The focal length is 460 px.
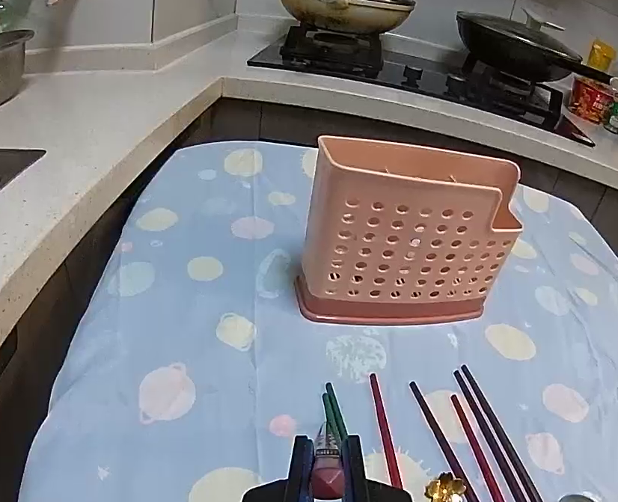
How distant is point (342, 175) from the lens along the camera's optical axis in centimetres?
32.0

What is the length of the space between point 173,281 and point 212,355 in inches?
3.78

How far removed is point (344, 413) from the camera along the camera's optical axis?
1.058 feet

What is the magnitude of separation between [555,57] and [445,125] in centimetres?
35.1

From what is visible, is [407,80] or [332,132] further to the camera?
[407,80]

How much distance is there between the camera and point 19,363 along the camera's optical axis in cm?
32.5

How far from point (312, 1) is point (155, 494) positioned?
95.3 centimetres

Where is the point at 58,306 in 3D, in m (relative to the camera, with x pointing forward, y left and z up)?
(0.405, 0.248, -0.046)

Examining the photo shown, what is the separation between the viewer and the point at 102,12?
0.74m

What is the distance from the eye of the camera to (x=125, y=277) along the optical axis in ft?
1.34

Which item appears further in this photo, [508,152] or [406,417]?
[508,152]

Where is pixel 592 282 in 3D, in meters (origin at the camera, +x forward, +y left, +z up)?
(0.531, -0.378, -0.029)

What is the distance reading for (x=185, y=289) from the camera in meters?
0.40

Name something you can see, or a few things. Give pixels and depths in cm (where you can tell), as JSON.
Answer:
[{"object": "dark red chopstick", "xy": [328, 470]}, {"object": "pink perforated utensil holder", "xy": [408, 236], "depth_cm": 35.6}]

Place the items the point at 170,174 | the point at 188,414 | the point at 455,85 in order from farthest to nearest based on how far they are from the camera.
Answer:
the point at 455,85
the point at 170,174
the point at 188,414

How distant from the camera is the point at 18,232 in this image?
353 mm

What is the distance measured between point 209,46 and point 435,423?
1004mm

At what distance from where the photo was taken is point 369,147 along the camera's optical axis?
372 millimetres
